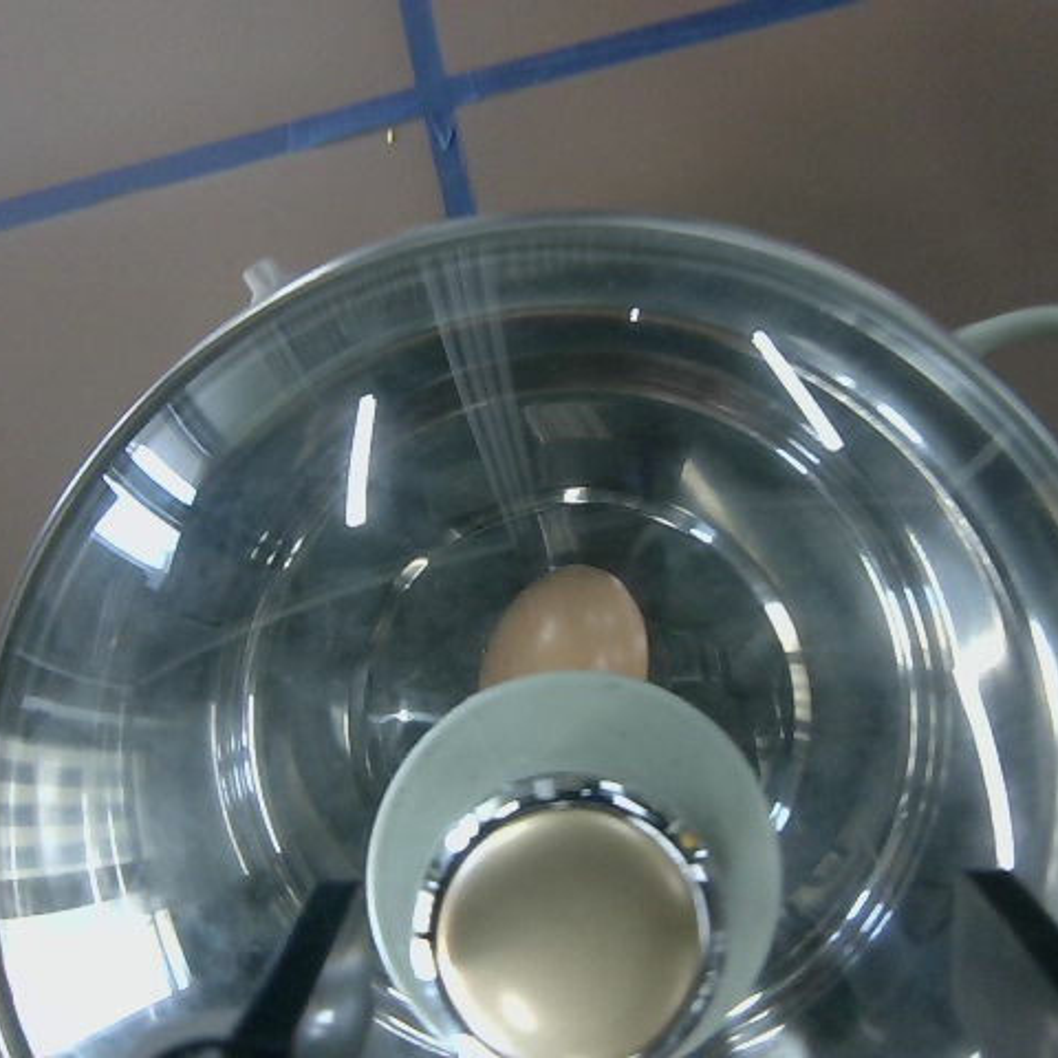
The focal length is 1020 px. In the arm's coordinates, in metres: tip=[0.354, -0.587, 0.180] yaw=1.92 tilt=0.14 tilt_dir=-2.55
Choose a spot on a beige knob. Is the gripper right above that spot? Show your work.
Beige knob: at (569, 946)
Spot straight below the gripper: (655, 905)
Gap right in the picture ≈ -0.012 m
Gap up in the picture ≈ -0.002 m
Picture right, in the arm's axes = (cos(yaw), sin(yaw)) = (cos(1.92), sin(1.92)) = (-0.342, 0.940)
Picture up, in the arm's axes = (-sin(yaw), cos(yaw)) = (-0.940, -0.342)
Move = gap right × picture right + gap up × picture up = -0.012 × (-0.342, 0.940) + (-0.002) × (-0.940, -0.342) = (0.006, -0.011) m
Goal = tip + move = (0.354, -0.587) + (0.006, -0.011) = (0.360, -0.598) m
Distance to move = √(0.006² + (-0.011)²) = 0.013 m
Lined up (within 0.02 m)? 0.013 < 0.02, so yes
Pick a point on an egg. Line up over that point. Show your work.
Egg: at (576, 622)
Spot straight below the gripper: (655, 905)
Gap right in the picture ≈ -0.015 m
Gap up in the picture ≈ 0.040 m
Picture right, in the arm's axes = (cos(yaw), sin(yaw)) = (cos(1.92), sin(1.92)) = (-0.342, 0.940)
Picture up, in the arm's axes = (-sin(yaw), cos(yaw)) = (-0.940, -0.342)
Move = gap right × picture right + gap up × picture up = -0.015 × (-0.342, 0.940) + 0.040 × (-0.940, -0.342) = (-0.032, -0.028) m
Goal = tip + move = (0.354, -0.587) + (-0.032, -0.028) = (0.322, -0.615) m
Distance to move = √((-0.032)² + (-0.028)²) = 0.043 m
Lined up before moving (within 0.02 m)? 0.043 ≥ 0.02, so no
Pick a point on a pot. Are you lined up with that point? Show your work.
Pot: at (884, 589)
Spot straight below the gripper: (655, 905)
Gap right in the picture ≈ 0.061 m
Gap up in the picture ≈ 0.047 m
Picture right, in the arm's axes = (cos(yaw), sin(yaw)) = (cos(1.92), sin(1.92)) = (-0.342, 0.940)
Picture up, in the arm's axes = (-sin(yaw), cos(yaw)) = (-0.940, -0.342)
Move = gap right × picture right + gap up × picture up = 0.061 × (-0.342, 0.940) + 0.047 × (-0.940, -0.342) = (-0.065, 0.041) m
Goal = tip + move = (0.354, -0.587) + (-0.065, 0.041) = (0.289, -0.546) m
Distance to move = √((-0.065)² + 0.041²) = 0.077 m
Lined up (within 0.02 m)? 0.077 ≥ 0.02, so no
